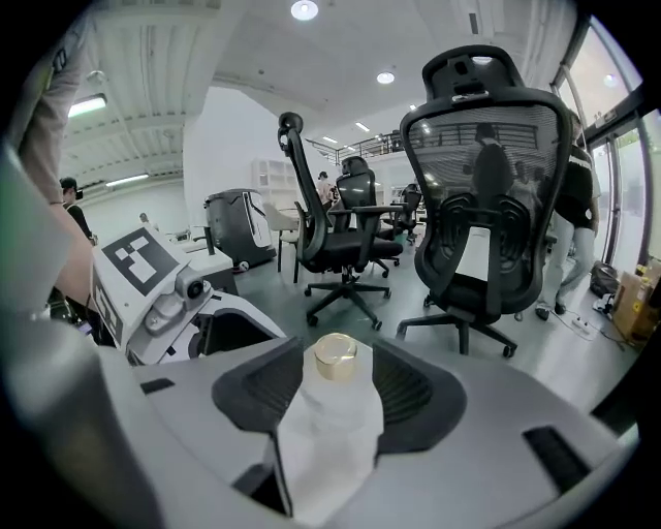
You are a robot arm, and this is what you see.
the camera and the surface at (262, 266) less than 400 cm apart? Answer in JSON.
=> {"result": true}
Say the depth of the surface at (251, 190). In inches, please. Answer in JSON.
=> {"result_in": 71.4}
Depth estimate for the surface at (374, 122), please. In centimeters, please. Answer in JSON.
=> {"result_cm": 424.1}
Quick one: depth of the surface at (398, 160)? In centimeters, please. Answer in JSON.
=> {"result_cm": 447.1}
